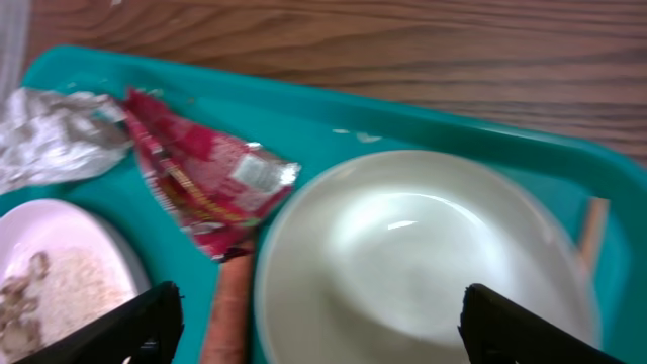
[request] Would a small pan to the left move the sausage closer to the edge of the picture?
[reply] no
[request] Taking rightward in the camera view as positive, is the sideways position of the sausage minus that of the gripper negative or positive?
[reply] negative
